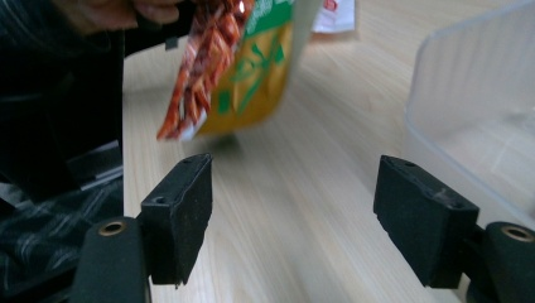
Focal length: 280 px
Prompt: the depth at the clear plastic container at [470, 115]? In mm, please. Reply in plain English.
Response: The clear plastic container at [470, 115] is at a depth of 214 mm.

